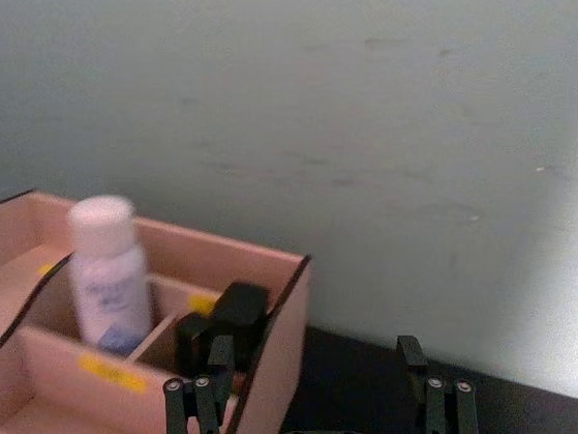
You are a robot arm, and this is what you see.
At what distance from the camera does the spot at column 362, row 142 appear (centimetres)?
35.6
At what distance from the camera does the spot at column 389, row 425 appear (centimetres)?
33.7
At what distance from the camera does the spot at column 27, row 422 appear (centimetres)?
27.6
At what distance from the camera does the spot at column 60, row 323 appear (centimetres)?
30.1
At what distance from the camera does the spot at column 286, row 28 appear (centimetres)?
33.7
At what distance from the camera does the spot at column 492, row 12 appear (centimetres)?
28.8
